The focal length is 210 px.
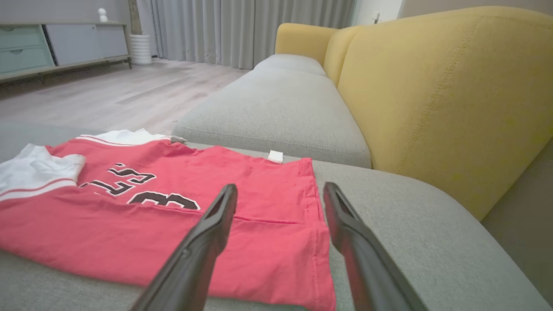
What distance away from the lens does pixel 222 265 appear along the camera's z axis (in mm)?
185

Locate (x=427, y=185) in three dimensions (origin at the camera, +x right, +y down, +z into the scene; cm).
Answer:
(28.9, 2.6, 40.2)

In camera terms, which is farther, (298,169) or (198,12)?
(198,12)

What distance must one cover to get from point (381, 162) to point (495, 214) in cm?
32.6

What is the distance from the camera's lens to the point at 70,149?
0.320 m

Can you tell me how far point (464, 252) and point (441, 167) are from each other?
0.285 m

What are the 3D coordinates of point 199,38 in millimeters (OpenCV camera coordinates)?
(-1193, -2083, 3261)

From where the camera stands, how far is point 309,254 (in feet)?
0.652

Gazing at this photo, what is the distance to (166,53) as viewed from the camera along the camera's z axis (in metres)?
3.411

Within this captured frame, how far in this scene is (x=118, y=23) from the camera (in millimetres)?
2236

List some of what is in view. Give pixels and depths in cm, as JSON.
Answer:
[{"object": "garment", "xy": [130, 224], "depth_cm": 20.7}, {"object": "yellow backrest", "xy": [431, 86], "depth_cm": 42.1}]

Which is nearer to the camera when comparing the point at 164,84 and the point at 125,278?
the point at 125,278

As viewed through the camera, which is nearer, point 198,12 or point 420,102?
point 420,102

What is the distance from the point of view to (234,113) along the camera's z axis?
23.67 inches

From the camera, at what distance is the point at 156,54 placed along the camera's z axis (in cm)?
340.8

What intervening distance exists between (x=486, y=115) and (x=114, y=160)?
0.657m

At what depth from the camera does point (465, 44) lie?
372 millimetres

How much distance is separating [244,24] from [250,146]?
3.314 metres
